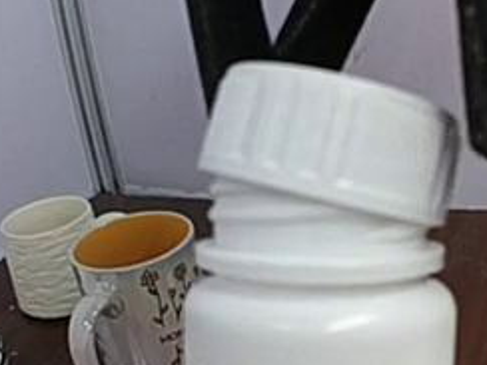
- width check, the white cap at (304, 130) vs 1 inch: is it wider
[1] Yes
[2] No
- 2
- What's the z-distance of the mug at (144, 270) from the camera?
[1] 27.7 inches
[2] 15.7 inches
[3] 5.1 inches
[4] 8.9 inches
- 2
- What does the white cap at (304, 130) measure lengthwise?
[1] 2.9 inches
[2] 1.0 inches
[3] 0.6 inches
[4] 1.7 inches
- 2
